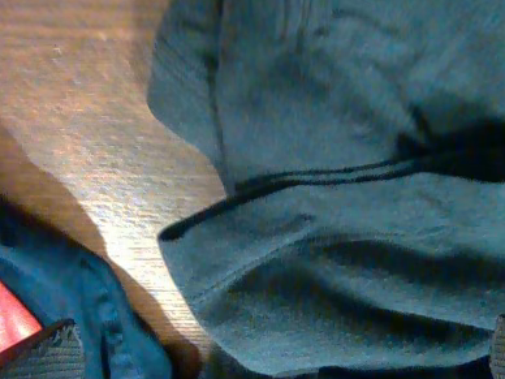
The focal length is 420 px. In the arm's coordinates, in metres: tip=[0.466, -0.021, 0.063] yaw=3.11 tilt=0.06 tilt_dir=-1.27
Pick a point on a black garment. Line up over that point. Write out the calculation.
Black garment: pixel (56, 275)
Going straight down, the gripper lands at: (291, 216)
Error right in the picture ≈ -0.089 m
Error up in the picture ≈ -0.024 m
Picture right, in the arm's axes = (cos(yaw), sin(yaw)) = (cos(3.11), sin(3.11)) = (-1.000, 0.032)
Picture up, in the arm's axes = (-sin(yaw), cos(yaw)) = (-0.032, -1.000)
Move = error right · picture right + error up · picture up = -0.089 · (-1.000, 0.032) + (-0.024) · (-0.032, -1.000) = (0.090, 0.021) m
New position = tip + move = (0.466, -0.021) + (0.090, 0.021) = (0.556, 0.000) m
Distance to move = √(0.090² + 0.021²) = 0.092 m
Lined up already (within 0.02 m)? 0.092 ≥ 0.02, so no
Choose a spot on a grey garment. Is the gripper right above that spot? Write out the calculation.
Grey garment: pixel (383, 85)
Going straight down, the gripper lands at: (291, 216)
Error right in the picture ≈ 0.030 m
Error up in the picture ≈ 0.047 m
Picture right, in the arm's axes = (cos(yaw), sin(yaw)) = (cos(3.11), sin(3.11)) = (-1.000, 0.032)
Picture up, in the arm's axes = (-sin(yaw), cos(yaw)) = (-0.032, -1.000)
Move = error right · picture right + error up · picture up = 0.030 · (-1.000, 0.032) + 0.047 · (-0.032, -1.000) = (-0.032, -0.046) m
New position = tip + move = (0.466, -0.021) + (-0.032, -0.046) = (0.434, -0.067) m
Distance to move = √((-0.032)² + (-0.046)²) = 0.056 m
Lined up (within 0.02 m)? 0.056 ≥ 0.02, so no
